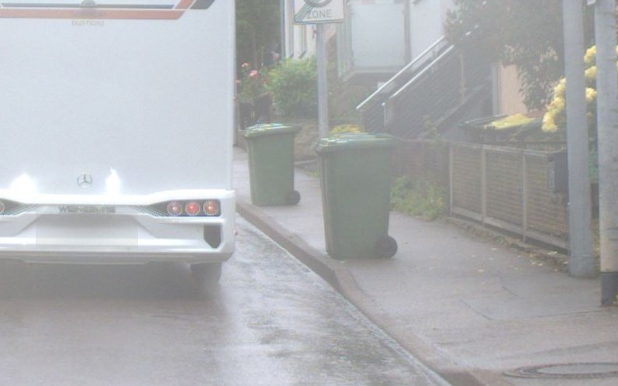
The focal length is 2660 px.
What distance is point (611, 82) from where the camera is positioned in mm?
21489

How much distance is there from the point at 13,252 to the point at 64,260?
1.24 feet

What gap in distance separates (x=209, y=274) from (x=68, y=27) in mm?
2164

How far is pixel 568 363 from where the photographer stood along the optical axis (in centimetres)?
1453

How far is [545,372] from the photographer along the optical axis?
1370 cm

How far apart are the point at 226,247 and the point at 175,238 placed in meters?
0.38

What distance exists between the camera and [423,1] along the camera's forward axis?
4904cm

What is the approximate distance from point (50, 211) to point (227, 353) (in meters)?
1.65

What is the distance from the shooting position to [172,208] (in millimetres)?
19325

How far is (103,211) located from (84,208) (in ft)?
0.48

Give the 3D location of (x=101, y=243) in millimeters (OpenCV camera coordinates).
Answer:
(-1503, 369, 19248)

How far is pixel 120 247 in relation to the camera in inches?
759

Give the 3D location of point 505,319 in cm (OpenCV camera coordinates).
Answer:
(133, 85, 1812)

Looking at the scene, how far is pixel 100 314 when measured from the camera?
755 inches

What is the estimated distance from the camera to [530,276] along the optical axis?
21307mm

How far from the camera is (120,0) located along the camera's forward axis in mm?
19265

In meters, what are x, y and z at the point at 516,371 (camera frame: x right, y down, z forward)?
(1.08, 0.93, 14.09)
